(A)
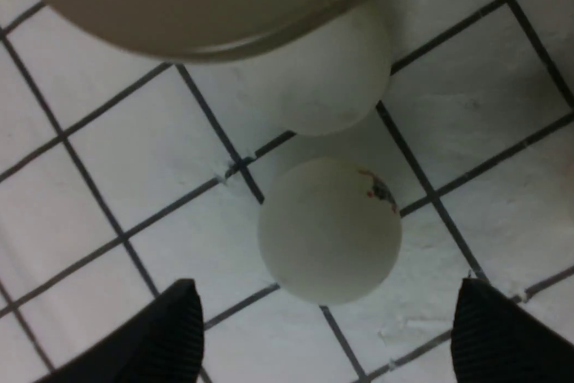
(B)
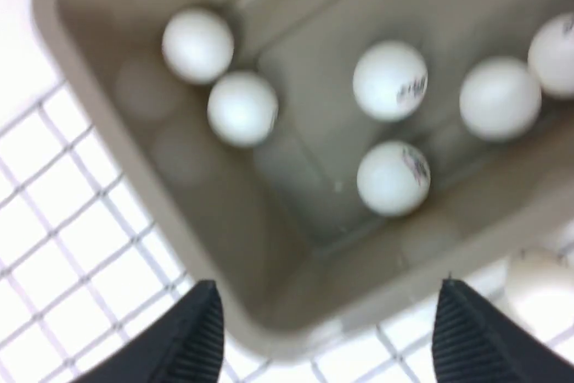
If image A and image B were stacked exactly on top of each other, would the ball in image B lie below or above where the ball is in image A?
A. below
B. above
B
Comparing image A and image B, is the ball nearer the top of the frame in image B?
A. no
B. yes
B
